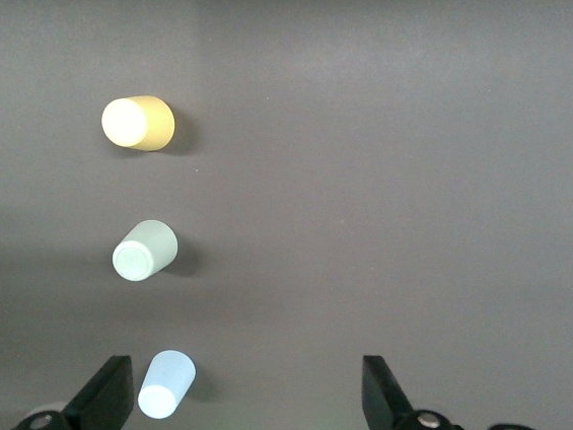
The span of the blue cup from edge to edge is 6.4 centimeters.
From where the picture was taken, the blue cup is about 57.1 centimeters away.
Physically, the blue cup is about 10.5 centimeters in length.
